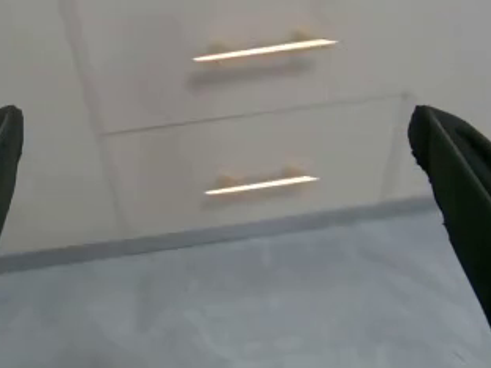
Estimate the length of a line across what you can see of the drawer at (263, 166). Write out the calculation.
Real span ≈ 39.0 cm
Edge pixels: (117, 187), (390, 149)
Apparent span = √((390 - 117)² + (187 - 149)²) = 276 px
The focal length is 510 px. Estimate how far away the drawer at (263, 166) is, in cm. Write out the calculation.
Distance = focal length × real span / apparent span = 510 × 39.0 / 276 = 72.1 cm
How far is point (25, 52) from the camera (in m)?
0.554
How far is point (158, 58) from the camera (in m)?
0.579
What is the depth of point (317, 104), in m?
0.655
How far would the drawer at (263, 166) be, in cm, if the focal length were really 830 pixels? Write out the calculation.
Distance = focal length × real span / apparent span = 830 × 39.0 / 276 = 117.3 cm
